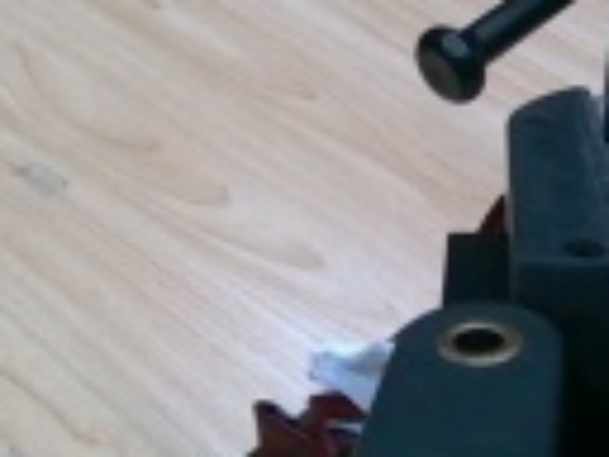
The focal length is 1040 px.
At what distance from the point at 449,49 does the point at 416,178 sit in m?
0.249

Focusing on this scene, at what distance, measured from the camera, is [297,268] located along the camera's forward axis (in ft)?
1.232

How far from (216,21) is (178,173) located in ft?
0.318

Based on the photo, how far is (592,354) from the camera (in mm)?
80

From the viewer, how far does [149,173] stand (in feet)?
1.363

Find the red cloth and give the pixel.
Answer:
(302,440)

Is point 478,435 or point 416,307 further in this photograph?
point 416,307

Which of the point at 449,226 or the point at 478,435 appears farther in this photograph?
the point at 449,226

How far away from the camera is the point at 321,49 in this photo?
0.458 m

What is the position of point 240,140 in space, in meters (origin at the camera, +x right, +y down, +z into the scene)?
(-0.024, -0.035, 0.423)

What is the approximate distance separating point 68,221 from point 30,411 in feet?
0.264

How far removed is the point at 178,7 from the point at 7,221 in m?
0.137

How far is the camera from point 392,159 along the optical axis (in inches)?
16.05

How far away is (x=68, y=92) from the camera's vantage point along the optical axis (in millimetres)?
452

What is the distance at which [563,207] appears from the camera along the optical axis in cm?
8.7

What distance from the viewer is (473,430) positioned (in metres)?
0.065

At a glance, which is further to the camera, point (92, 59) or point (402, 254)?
point (92, 59)

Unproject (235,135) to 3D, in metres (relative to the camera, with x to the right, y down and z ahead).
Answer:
(-0.026, -0.038, 0.425)
